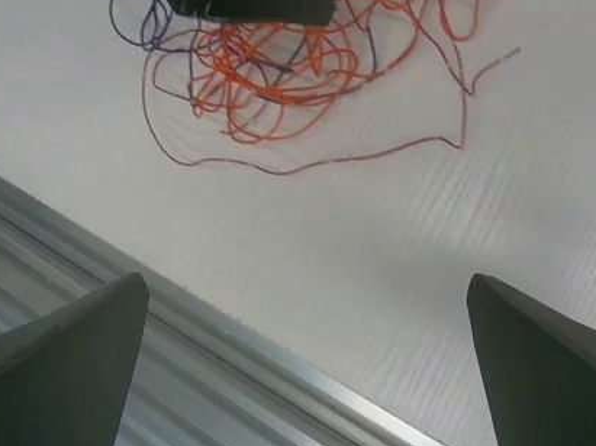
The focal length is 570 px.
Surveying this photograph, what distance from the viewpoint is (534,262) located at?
11.98 inches

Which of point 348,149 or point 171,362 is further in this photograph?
point 171,362

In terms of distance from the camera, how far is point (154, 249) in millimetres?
391

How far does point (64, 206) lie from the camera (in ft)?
1.380

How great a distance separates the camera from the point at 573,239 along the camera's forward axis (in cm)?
29.7

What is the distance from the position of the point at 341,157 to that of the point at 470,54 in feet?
0.308

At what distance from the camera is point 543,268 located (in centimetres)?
30.3

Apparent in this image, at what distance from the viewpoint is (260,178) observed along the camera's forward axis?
0.362 metres

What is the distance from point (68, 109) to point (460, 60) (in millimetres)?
281

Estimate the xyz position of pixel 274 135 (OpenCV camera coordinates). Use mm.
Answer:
(-15, -57, 358)

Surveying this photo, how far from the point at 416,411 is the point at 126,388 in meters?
0.232

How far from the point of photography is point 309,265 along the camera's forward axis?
1.150 ft

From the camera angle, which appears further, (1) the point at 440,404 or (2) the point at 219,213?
(2) the point at 219,213

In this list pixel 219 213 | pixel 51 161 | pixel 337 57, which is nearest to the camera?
pixel 337 57

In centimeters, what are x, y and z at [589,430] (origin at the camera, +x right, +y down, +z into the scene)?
(4.4, 3.2, 8.4)

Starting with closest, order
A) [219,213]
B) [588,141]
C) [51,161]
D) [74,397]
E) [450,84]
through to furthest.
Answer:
1. [74,397]
2. [588,141]
3. [450,84]
4. [219,213]
5. [51,161]

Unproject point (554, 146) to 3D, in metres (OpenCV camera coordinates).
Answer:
(0.139, -0.042, 0.300)

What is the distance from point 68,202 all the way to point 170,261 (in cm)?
9.8

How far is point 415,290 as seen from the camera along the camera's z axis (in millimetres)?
327

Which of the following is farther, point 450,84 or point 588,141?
point 450,84

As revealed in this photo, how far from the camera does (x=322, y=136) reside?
0.346 m

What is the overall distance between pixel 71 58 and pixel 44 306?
0.188 metres

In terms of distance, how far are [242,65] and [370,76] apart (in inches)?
3.39
